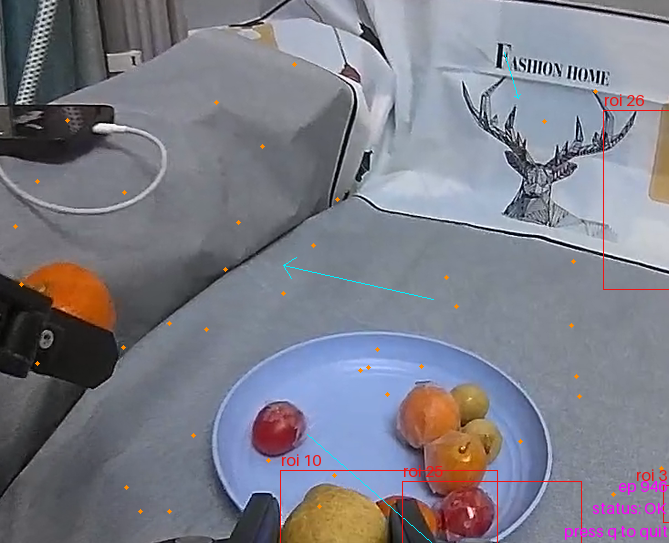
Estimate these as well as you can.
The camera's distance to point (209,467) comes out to 38.9 cm.
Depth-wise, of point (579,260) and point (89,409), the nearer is point (89,409).
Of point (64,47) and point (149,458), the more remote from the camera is point (64,47).
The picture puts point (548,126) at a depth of 71.4 cm.
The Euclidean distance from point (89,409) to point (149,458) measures 4.8 cm.
